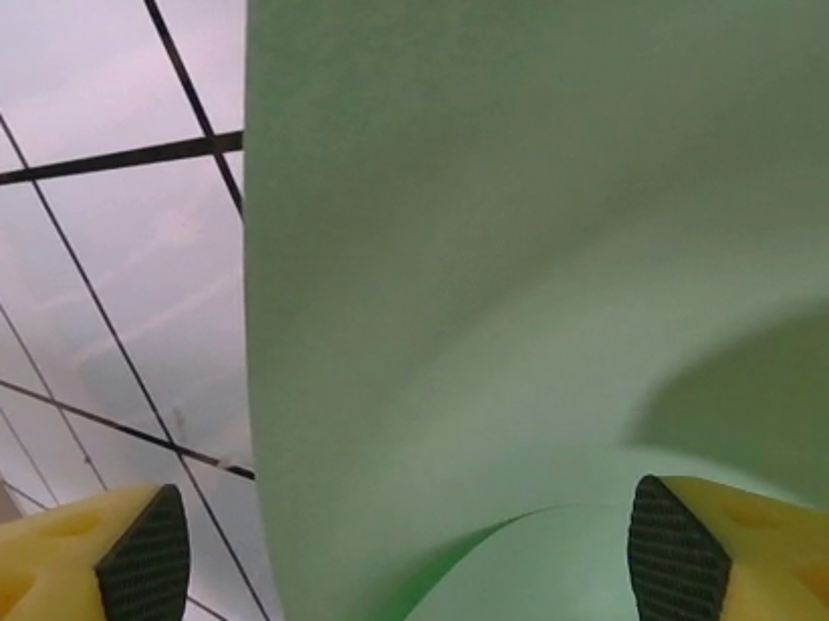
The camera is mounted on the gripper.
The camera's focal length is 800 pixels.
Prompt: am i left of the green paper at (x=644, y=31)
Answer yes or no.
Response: yes

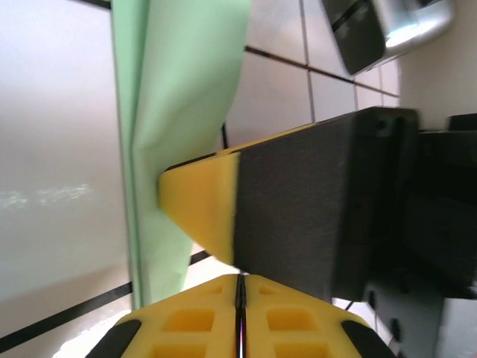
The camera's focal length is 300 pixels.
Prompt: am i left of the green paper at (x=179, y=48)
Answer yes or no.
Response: no

